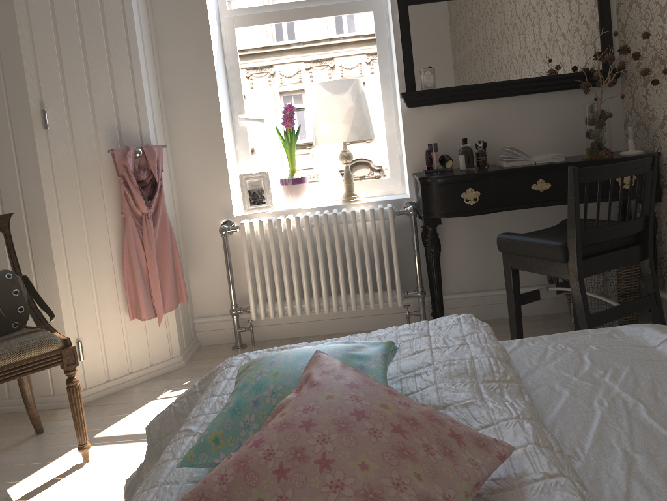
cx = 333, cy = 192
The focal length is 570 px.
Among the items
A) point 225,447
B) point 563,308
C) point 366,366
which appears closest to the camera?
point 225,447

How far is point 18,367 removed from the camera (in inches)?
75.5

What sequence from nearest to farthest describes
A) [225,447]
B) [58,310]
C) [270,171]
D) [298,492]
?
[298,492] < [225,447] < [58,310] < [270,171]

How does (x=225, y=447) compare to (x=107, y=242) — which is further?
(x=107, y=242)

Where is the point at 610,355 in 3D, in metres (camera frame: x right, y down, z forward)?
(0.63, 0.37, 1.31)

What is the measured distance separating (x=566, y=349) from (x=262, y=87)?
2348mm

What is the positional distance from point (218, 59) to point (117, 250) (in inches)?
45.4

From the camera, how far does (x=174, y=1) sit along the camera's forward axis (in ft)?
9.87

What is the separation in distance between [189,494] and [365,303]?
2.21 m

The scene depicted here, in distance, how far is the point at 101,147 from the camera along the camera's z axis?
2.64m

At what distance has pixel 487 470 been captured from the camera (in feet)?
2.58

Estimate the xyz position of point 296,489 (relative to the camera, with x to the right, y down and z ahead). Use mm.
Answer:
(-46, 364, 705)

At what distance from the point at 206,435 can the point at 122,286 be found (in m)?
1.90

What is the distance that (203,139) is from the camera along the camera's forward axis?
10.1 ft

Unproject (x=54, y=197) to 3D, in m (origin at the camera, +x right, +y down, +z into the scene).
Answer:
(-1.22, 0.02, 2.51)

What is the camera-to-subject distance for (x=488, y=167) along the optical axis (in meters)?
2.81

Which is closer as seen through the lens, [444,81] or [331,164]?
[444,81]

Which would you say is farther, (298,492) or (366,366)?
(366,366)

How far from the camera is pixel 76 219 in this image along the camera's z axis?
2.56 meters

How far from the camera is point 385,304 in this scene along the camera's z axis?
10.1 ft

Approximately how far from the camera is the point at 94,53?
8.59 ft

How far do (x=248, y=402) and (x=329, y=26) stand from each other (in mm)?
2592

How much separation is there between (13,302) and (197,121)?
134 centimetres
